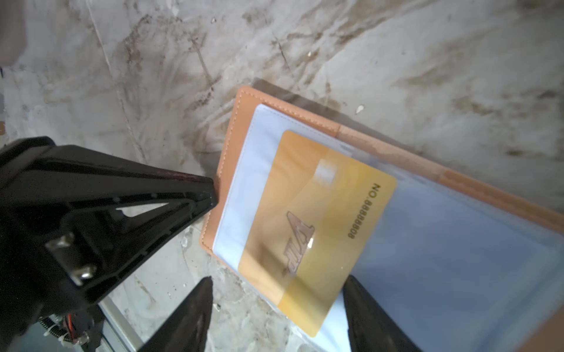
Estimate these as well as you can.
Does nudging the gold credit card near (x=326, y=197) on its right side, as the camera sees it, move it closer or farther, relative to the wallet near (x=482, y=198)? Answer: farther
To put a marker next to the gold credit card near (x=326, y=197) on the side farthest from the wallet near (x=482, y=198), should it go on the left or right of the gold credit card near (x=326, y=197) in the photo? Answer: left
